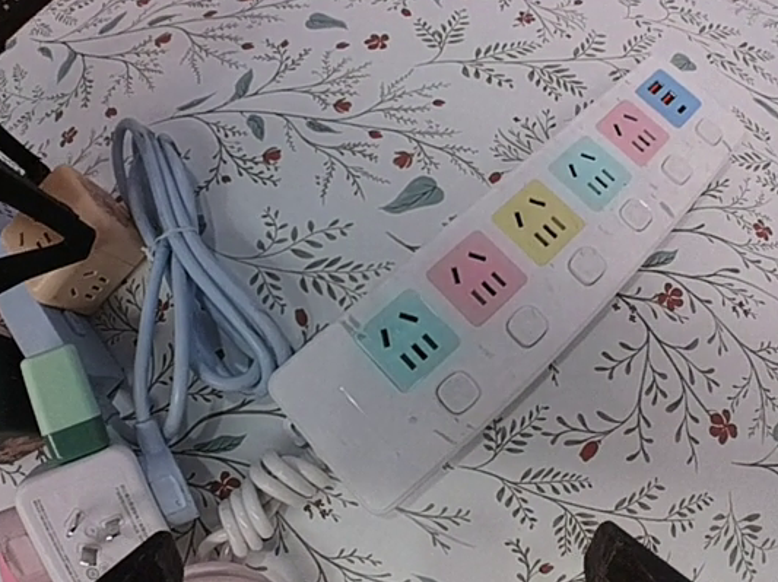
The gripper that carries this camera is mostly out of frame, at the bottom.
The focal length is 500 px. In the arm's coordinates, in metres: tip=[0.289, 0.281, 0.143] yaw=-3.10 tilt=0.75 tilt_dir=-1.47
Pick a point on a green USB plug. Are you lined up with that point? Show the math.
Green USB plug: pixel (72, 425)
Spot straight below the gripper: (395, 513)
Gap right in the image: about -0.123 m
Gap up in the image: about 0.030 m
Image right, in the arm's axes = (cos(yaw), sin(yaw)) = (cos(-3.10), sin(-3.10)) = (-0.999, -0.042)
Image up, in the arm's axes = (-sin(yaw), cos(yaw)) = (0.042, -0.999)
Move = gap right * image right + gap up * image up = -0.123 * (-0.999, -0.042) + 0.030 * (0.042, -0.999) = (0.124, -0.025) m
Target = tip + move = (0.289, 0.281) + (0.124, -0.025) = (0.413, 0.256) m
Length of the move = sqrt(0.124^2 + (-0.025)^2) = 0.126 m
Lined up (within 0.02 m)? 0.126 >= 0.02, so no
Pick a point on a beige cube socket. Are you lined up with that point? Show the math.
Beige cube socket: pixel (78, 286)
Spot straight below the gripper: (395, 513)
Gap right in the image: about -0.164 m
Gap up in the image: about 0.105 m
Image right, in the arm's axes = (cos(yaw), sin(yaw)) = (cos(-3.10), sin(-3.10)) = (-0.999, -0.042)
Image up, in the arm's axes = (-sin(yaw), cos(yaw)) = (0.042, -0.999)
Move = gap right * image right + gap up * image up = -0.164 * (-0.999, -0.042) + 0.105 * (0.042, -0.999) = (0.168, -0.098) m
Target = tip + move = (0.289, 0.281) + (0.168, -0.098) = (0.457, 0.183) m
Length of the move = sqrt(0.168^2 + (-0.098)^2) = 0.194 m
Lined up (within 0.02 m)? 0.194 >= 0.02, so no
